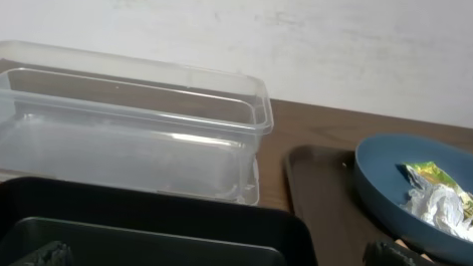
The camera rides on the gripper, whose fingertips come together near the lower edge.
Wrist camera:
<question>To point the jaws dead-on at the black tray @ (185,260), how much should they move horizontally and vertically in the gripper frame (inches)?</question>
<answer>left by 1.1 inches, down by 5.8 inches</answer>
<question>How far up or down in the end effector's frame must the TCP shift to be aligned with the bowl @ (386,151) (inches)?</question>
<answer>down by 5.3 inches</answer>
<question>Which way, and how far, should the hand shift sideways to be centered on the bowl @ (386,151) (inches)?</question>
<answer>right by 9.1 inches</answer>
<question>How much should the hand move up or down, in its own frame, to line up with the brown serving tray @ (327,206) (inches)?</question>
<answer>down by 6.3 inches</answer>
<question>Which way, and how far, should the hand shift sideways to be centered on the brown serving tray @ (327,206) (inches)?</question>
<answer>right by 5.0 inches</answer>
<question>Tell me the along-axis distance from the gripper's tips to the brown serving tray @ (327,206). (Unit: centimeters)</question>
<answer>roughly 23.3 centimeters</answer>
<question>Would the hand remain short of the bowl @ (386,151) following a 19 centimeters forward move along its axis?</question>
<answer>yes</answer>
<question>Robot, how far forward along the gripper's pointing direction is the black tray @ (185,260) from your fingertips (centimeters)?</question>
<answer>roughly 14.0 centimeters</answer>
